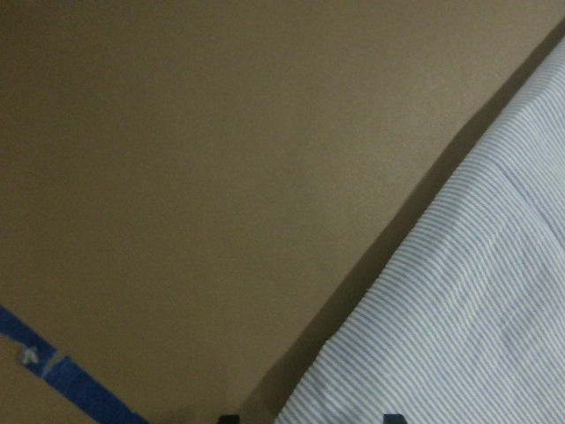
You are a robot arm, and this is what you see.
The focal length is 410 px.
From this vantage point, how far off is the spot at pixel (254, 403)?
About 6.4 in.
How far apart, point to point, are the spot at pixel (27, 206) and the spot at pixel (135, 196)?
About 1.3 in.
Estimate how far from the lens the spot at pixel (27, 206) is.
About 5.2 in.
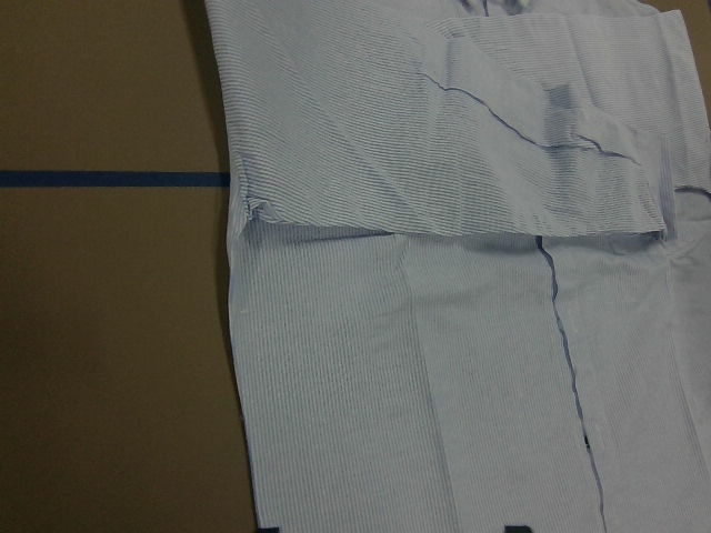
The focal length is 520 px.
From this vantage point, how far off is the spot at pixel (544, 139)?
About 18.2 in.
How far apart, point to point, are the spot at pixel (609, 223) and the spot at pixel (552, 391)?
About 6.5 in.
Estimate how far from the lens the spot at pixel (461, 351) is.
About 14.7 in.
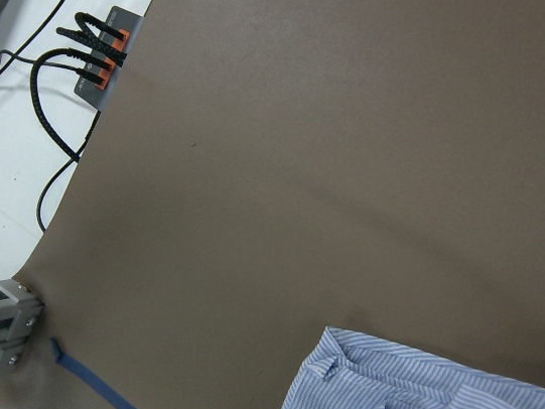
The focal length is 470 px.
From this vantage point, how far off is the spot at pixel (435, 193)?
About 10.6 in.
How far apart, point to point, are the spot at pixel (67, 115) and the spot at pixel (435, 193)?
About 14.9 in.
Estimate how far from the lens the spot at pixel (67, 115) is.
About 18.8 in.
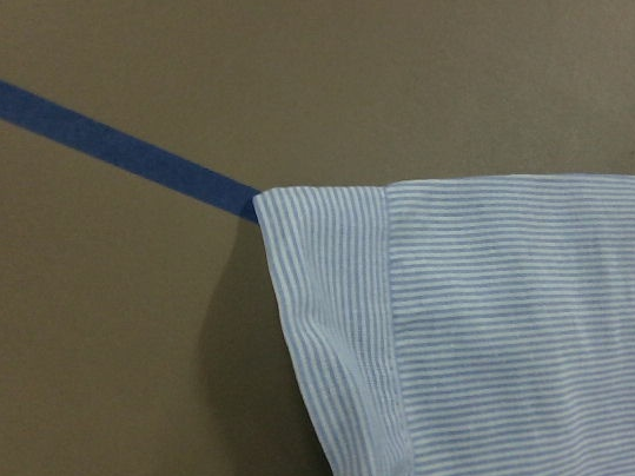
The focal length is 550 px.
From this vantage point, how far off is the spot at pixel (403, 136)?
About 7.2 in.
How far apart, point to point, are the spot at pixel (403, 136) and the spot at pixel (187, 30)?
About 3.0 in.
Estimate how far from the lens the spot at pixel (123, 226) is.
About 6.0 in.
